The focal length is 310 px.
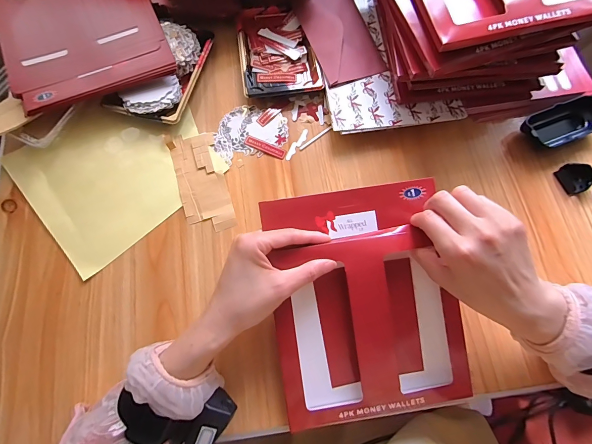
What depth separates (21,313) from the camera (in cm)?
36.5

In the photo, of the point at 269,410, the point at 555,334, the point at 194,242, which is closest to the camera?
the point at 555,334

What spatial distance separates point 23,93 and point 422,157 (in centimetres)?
52.9

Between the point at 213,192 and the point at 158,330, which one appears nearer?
the point at 158,330

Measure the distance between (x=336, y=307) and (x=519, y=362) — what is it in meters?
0.218

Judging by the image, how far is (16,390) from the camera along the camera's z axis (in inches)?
13.54

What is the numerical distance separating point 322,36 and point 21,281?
1.651 feet

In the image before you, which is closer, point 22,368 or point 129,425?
point 129,425

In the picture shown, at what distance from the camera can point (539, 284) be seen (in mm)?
282

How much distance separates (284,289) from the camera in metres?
0.298

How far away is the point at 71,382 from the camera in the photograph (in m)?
0.347

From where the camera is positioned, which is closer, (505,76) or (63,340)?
(63,340)

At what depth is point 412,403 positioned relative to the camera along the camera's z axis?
33.6 centimetres

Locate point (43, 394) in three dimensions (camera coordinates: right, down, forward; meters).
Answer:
(-0.273, 0.185, 0.342)

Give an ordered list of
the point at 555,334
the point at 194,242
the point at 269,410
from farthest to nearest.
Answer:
the point at 194,242 → the point at 269,410 → the point at 555,334

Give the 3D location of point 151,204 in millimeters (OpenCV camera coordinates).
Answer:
(-189, -24, 402)

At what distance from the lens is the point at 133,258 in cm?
38.4

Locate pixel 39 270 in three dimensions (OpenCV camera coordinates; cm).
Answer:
(-31.4, 5.8, 37.9)

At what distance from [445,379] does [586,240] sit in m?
0.260

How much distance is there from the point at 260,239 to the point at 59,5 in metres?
0.469

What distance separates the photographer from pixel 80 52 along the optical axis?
0.409 m

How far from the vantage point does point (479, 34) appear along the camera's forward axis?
32.1 cm

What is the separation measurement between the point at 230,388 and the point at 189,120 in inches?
13.65
